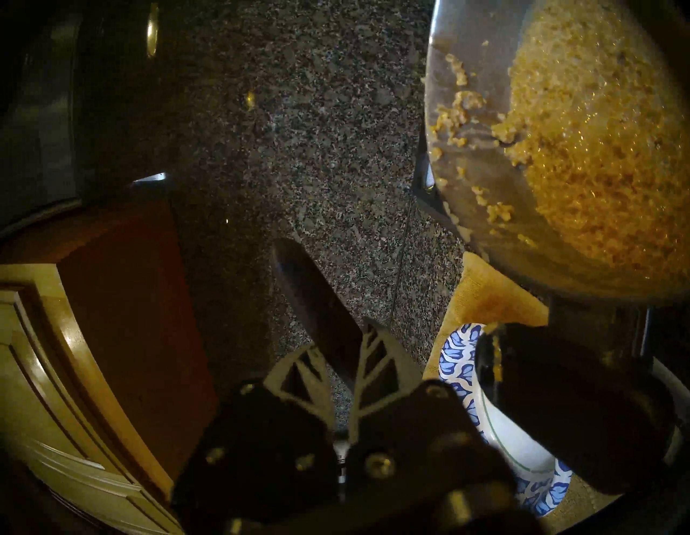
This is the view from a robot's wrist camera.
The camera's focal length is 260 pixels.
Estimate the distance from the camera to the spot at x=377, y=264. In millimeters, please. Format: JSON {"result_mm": 559}
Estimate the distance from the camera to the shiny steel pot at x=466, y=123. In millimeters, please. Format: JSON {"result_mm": 154}
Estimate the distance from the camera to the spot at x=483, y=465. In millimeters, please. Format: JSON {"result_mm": 48}
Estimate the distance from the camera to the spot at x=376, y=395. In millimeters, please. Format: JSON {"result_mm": 82}
